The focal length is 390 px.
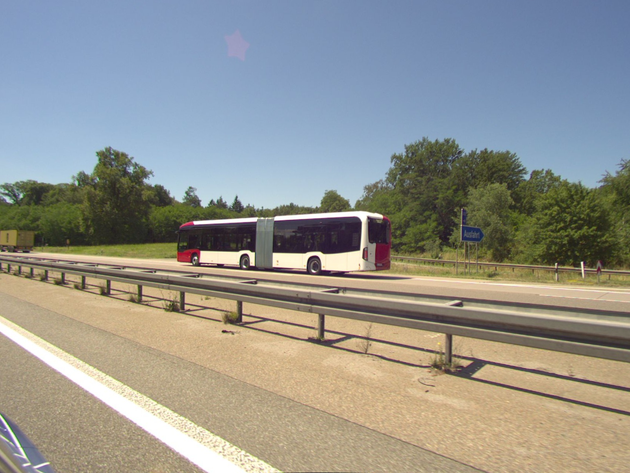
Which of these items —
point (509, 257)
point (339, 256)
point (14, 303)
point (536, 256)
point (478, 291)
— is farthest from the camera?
point (509, 257)

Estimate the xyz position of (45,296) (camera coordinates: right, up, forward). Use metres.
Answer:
(-7.42, -1.60, 10.94)

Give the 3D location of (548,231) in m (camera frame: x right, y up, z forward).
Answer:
(21.20, 0.47, 35.30)

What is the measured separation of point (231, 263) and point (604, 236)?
104ft

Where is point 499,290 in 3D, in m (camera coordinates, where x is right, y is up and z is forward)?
(6.92, -1.97, 14.64)

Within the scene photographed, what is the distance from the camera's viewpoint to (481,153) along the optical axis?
76049 millimetres

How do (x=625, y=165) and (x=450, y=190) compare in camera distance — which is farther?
(x=450, y=190)

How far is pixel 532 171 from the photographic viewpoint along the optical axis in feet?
253

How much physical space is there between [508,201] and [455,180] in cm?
2655

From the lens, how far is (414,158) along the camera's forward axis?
78842 mm

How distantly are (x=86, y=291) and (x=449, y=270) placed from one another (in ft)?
78.1

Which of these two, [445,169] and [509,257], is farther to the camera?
[445,169]

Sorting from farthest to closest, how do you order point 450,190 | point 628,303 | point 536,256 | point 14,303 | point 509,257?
point 450,190
point 509,257
point 536,256
point 628,303
point 14,303

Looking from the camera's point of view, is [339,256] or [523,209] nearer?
[339,256]

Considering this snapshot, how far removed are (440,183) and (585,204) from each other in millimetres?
43452

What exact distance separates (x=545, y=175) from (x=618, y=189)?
25.0 metres

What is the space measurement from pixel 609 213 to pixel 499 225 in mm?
11011

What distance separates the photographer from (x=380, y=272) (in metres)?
18.7

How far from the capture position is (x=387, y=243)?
1853 cm

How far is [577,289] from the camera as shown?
15.9m

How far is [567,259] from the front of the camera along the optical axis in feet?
112

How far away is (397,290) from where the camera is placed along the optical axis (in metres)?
14.0

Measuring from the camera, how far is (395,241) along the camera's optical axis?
18.2 meters
